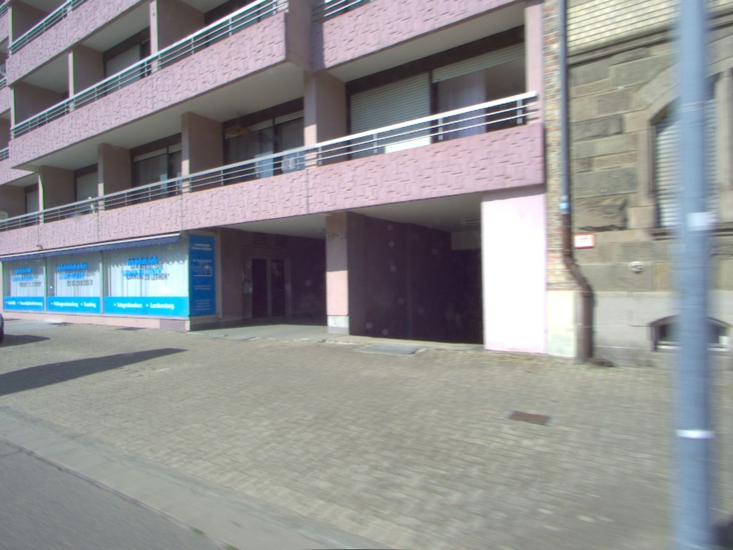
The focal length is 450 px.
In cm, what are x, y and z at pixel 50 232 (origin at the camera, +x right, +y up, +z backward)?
(-1149, 148, -1603)

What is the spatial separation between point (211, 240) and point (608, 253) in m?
9.84

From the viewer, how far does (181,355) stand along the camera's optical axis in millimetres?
8440

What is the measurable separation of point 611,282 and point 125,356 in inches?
333

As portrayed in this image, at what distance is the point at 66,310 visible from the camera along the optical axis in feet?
51.4

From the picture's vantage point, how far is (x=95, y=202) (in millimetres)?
14525

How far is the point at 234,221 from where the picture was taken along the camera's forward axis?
1072 cm

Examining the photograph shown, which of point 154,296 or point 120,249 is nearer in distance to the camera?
point 154,296

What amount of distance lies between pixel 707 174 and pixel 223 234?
11.8 metres

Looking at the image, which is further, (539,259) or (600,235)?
(539,259)

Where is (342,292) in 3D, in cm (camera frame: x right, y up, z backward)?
(-55, -38, -1029)

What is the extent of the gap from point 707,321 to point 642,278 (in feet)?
14.9

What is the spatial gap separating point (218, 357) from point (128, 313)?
694 cm

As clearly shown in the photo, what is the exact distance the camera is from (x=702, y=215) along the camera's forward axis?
2.24m

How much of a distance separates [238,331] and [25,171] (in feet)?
41.5

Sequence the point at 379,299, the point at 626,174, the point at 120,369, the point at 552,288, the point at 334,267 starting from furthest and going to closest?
the point at 379,299 → the point at 334,267 → the point at 120,369 → the point at 552,288 → the point at 626,174

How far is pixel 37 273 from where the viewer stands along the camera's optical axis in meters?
17.4

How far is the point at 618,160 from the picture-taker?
6431 mm

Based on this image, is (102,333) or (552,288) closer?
(552,288)

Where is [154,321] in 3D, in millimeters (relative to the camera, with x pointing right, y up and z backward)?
(-6089, -1290, -12716)

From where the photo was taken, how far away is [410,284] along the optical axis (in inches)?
500

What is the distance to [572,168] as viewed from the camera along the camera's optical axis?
22.4 ft

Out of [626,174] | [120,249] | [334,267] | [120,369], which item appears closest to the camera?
[626,174]
